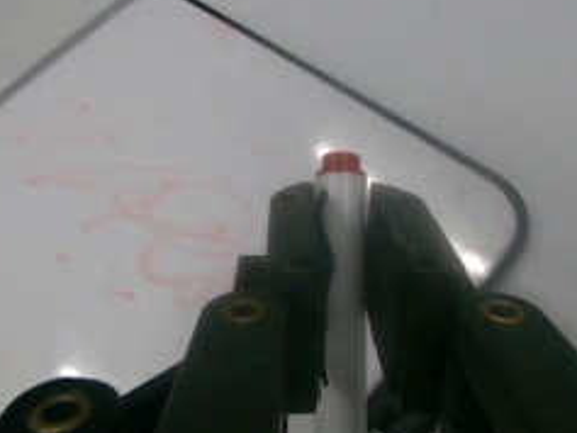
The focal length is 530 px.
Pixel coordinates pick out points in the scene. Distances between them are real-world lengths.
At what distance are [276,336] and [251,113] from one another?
14.2 centimetres

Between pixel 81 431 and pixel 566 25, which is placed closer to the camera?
pixel 81 431

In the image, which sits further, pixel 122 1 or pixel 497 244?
pixel 122 1

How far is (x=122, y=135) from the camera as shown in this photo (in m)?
0.206

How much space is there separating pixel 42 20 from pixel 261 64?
0.410 ft

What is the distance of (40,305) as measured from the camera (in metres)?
0.177

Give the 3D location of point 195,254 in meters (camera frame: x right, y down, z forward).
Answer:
(-0.030, 0.012, 0.174)

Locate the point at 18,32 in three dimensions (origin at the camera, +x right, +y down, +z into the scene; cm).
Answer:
(-13.1, -8.9, 25.8)

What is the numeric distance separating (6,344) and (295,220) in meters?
0.129

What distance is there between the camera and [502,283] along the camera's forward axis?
15.2 cm

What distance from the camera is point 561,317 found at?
0.144m

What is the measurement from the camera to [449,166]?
170 mm

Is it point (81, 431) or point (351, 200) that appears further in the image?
point (351, 200)

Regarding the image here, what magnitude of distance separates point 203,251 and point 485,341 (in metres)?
0.120

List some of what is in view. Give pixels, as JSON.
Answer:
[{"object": "white marker", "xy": [339, 288]}]

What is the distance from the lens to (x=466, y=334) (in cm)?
7.0

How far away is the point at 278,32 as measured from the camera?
0.219 meters

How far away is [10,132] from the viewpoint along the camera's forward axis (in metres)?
0.220
